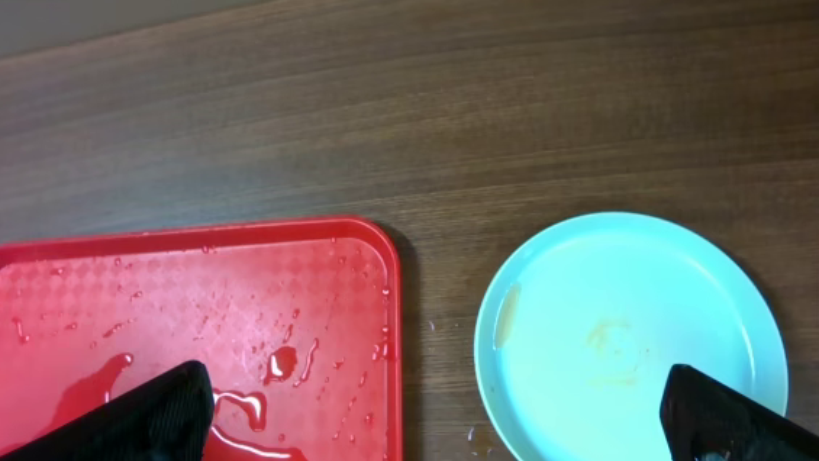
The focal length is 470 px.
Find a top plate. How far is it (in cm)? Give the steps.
Position in the image: (631, 338)
Opposite edges: (474, 343), (782, 343)
Apparent size = 782 - 474 = 308 px
True size: about 19.5 cm
Distance = focal length * true size / apparent size = 470 * 19.5 / 308 = 29.8 cm
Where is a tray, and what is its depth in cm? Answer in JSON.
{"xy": [194, 332], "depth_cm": 37.3}
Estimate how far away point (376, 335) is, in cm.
34.9
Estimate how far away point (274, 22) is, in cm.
46.1
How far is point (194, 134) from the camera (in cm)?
43.6
